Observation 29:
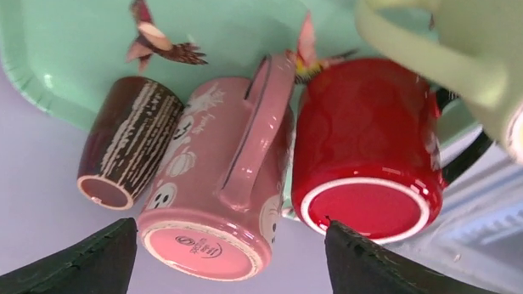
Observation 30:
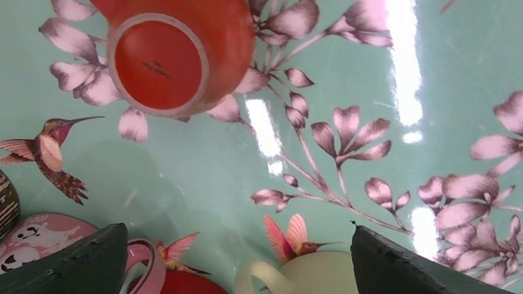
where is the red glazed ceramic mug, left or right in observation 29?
Right
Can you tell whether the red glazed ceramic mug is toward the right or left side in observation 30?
Left
